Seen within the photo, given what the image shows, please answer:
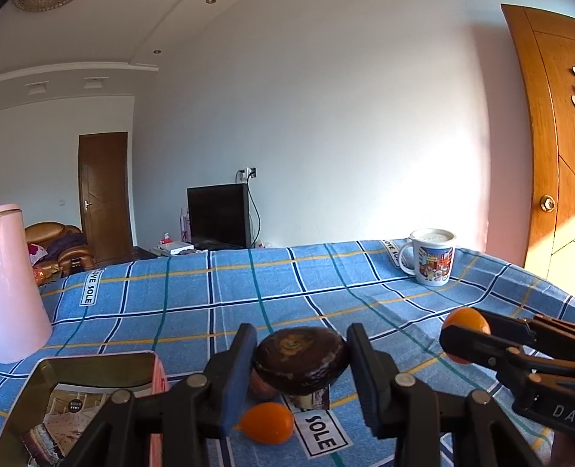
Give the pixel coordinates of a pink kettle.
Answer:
(5, 284)

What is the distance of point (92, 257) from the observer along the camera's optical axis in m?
2.596

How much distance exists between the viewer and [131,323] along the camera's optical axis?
1.088 feet

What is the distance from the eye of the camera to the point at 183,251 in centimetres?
202.8

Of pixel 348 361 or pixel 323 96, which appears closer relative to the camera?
pixel 348 361

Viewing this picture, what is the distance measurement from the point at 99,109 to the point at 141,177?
152.0cm

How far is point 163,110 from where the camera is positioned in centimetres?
276.3

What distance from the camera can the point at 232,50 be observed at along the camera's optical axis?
182.0 cm

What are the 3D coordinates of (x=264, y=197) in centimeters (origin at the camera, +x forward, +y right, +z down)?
(179.8, -16.0, -25.1)

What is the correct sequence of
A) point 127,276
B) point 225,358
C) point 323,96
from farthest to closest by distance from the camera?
point 323,96 → point 127,276 → point 225,358

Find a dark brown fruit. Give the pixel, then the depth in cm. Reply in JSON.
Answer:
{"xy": [301, 364], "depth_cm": 9.6}

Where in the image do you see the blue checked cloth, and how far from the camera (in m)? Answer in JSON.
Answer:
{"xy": [231, 296], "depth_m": 0.410}

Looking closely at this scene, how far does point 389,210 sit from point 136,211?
12.697 feet

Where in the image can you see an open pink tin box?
(29, 407)

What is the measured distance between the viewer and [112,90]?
3016mm

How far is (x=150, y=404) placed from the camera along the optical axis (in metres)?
0.063

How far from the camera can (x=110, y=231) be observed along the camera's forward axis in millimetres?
3622

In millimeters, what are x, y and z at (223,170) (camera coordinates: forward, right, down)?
(2069, -522, -517)

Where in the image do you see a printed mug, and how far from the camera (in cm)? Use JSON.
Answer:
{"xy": [431, 256], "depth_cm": 43.8}

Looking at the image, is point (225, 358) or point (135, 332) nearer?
point (225, 358)

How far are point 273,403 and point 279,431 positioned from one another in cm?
2.3

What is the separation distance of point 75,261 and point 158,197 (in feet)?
4.398

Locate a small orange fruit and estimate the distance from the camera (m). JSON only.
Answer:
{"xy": [266, 422], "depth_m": 0.152}
